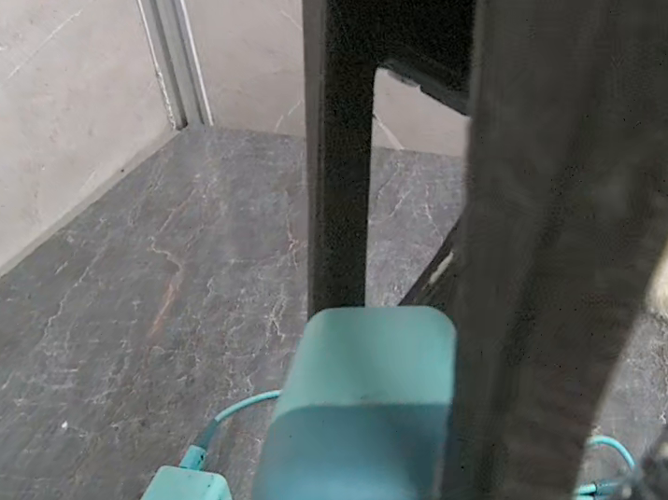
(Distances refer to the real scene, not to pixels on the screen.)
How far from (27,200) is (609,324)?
63.6 cm

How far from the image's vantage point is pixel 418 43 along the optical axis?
11.0 centimetres

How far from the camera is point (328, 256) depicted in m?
0.112

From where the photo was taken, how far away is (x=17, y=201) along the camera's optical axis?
59.3 centimetres

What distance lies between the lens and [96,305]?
504 millimetres

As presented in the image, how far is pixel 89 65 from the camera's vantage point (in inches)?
25.46

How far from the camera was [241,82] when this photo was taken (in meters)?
0.741

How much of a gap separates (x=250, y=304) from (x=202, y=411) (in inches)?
3.75

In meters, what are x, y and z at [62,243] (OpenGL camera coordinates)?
(-0.235, 0.006, -0.574)

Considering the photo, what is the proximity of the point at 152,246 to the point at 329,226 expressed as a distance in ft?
1.549

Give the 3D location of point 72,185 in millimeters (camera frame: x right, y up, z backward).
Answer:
(-255, 62, -645)

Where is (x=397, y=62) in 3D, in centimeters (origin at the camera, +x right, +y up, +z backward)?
(1.2, 3.1, -11.1)

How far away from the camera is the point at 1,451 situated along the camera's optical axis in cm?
40.7

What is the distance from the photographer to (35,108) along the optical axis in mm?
598

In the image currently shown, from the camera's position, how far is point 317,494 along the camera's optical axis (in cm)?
6.5
